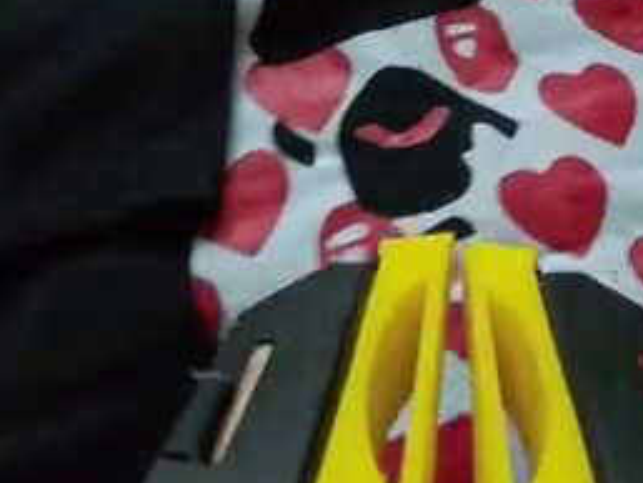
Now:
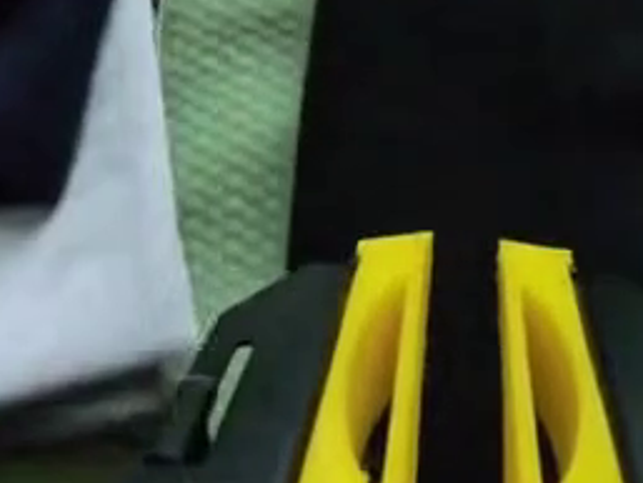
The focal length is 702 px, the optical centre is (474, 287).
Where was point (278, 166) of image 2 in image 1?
out of view
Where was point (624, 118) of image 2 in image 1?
[40, 141]
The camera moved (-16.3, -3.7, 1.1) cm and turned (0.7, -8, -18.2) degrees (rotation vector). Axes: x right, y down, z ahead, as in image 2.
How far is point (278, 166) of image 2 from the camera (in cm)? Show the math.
Same point in image 1: out of view, so can't triangulate
Depth by eye ≈ 23.6 cm
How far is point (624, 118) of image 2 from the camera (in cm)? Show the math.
Same point in image 1: (40, 141)
Lens distortion: too large to triangulate
Depth by eye ≈ 24.9 cm
